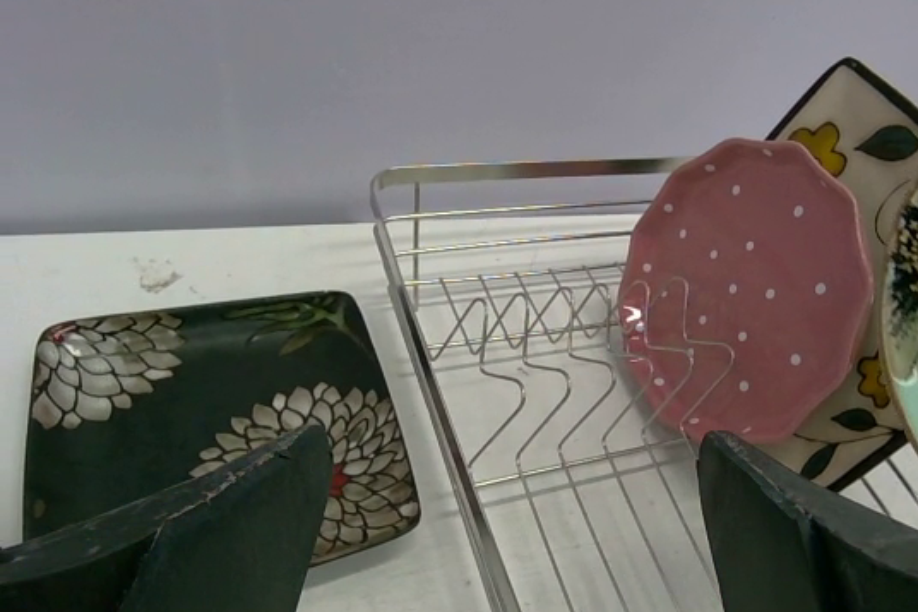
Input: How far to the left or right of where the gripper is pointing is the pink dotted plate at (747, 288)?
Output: Right 13.7 cm.
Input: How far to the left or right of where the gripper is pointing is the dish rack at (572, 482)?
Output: Right 2.9 cm.
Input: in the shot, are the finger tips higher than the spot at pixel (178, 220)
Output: No.
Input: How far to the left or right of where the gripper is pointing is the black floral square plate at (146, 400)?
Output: Left 23.0 cm.
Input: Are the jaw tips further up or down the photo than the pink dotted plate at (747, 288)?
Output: Down.
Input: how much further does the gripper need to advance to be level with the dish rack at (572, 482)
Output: ~14.1 cm.
